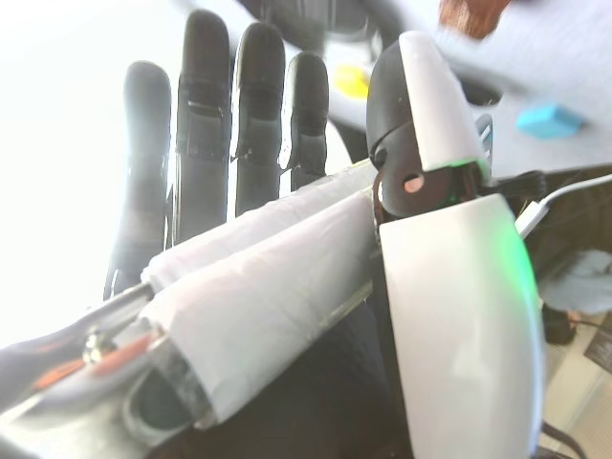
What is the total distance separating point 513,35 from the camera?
0.734 feet

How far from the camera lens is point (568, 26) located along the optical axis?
0.192 metres

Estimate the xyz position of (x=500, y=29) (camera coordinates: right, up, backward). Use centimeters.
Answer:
(14.7, 16.0, -22.2)

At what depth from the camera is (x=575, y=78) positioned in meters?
0.240

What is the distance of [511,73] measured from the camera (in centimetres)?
27.0

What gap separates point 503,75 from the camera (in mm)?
277

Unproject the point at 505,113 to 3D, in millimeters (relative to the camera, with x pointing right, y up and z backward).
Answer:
(233, 148, -350)

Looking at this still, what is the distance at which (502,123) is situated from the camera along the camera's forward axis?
379 millimetres

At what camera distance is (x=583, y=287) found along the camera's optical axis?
4.478 ft

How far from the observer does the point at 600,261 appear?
1282mm

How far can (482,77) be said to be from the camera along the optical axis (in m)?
0.296
